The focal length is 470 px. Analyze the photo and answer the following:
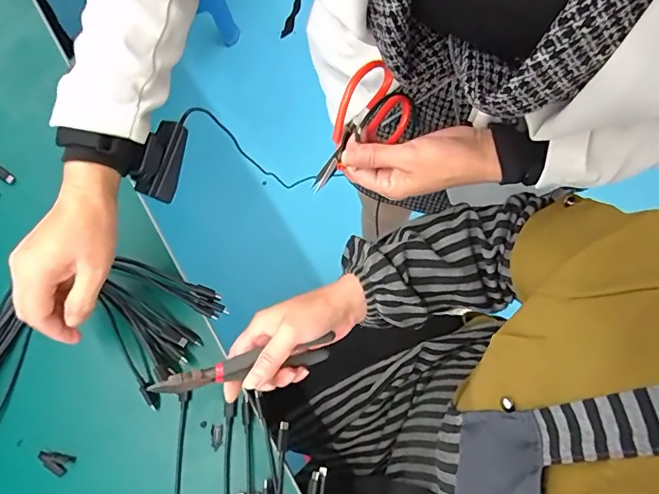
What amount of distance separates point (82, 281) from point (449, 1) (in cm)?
33.0

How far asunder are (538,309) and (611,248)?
61 millimetres

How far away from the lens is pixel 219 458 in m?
0.443

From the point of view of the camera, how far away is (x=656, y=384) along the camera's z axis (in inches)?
10.03

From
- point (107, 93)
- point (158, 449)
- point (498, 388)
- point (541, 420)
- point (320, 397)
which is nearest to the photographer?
point (541, 420)

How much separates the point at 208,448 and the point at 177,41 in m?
0.372

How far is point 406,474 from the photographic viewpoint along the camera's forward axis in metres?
0.521

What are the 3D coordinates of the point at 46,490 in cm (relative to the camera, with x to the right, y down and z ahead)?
(-26.1, 22.5, 43.3)

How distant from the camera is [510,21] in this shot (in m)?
0.265

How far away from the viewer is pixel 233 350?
41.7cm

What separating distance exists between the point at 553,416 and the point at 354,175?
0.245 meters

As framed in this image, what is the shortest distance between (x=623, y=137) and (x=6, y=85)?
2.155 feet

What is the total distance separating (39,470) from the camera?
17.20 inches

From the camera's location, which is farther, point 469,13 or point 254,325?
point 254,325

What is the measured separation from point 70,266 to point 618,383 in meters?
0.392

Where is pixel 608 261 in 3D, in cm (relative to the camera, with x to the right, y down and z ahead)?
(17.8, 1.0, 29.6)

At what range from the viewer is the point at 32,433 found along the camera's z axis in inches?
17.61

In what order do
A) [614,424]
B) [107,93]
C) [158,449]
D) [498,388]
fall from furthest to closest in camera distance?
[158,449], [107,93], [498,388], [614,424]

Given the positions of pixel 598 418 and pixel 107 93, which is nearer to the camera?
pixel 598 418

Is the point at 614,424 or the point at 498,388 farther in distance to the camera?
the point at 498,388

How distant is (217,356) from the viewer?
0.483 m

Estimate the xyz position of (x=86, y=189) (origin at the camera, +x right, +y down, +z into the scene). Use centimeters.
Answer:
(-19.0, -4.5, 36.7)

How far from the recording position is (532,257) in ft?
1.251
